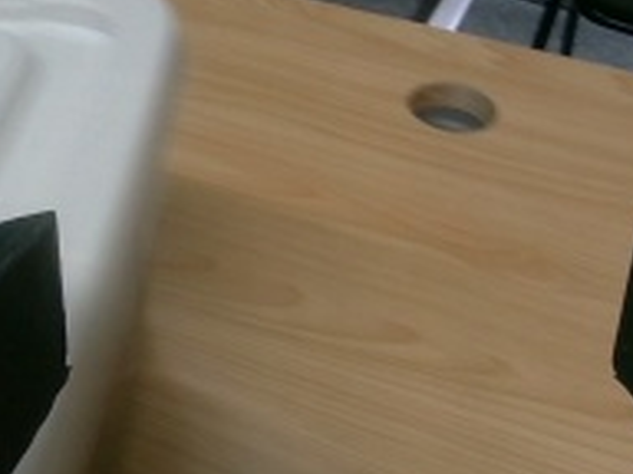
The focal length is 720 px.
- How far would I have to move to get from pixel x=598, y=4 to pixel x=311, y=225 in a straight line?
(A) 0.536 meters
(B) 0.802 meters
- (B) 0.802 meters
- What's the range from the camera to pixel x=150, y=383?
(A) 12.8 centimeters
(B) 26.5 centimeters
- (B) 26.5 centimeters
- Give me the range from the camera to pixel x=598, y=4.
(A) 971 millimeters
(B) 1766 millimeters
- (A) 971 millimeters
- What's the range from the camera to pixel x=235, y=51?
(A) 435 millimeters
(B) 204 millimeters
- (A) 435 millimeters
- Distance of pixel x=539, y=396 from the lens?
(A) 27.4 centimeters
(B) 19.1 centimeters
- (A) 27.4 centimeters
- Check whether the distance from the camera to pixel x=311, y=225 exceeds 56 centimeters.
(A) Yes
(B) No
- (B) No
